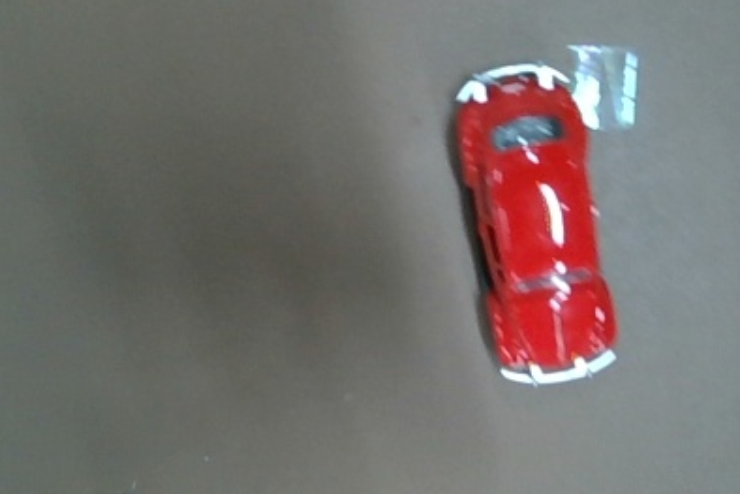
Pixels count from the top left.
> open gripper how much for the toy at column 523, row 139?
0.043 m.
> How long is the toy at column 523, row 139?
0.122 m.
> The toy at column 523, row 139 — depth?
0.258 m.
